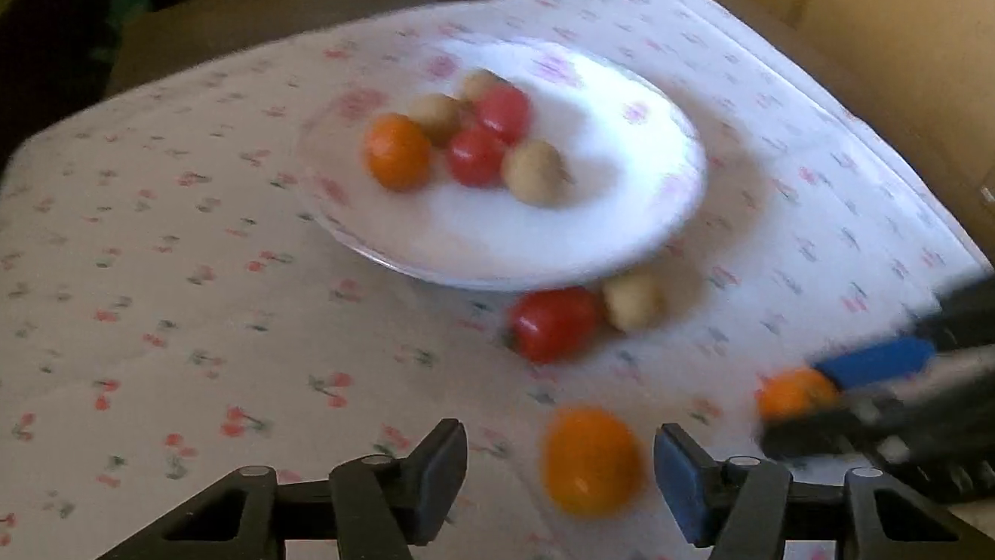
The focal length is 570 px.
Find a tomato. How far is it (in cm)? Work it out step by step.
Position in the image: (551, 324)
Endpoints: (510, 332), (601, 318)
Size in pixels = sqrt((601 - 510)**2 + (332 - 318)**2) = 92 px
Actual size ~ 3.4 cm
Distance from the camera = focal length * actual size / size in pixels = 570 * 3.4 / 92 = 21.1 cm
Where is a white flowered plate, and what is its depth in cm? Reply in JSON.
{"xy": [634, 154], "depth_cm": 27.7}
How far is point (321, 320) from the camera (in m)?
0.210
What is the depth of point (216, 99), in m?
0.291
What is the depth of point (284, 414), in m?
0.183
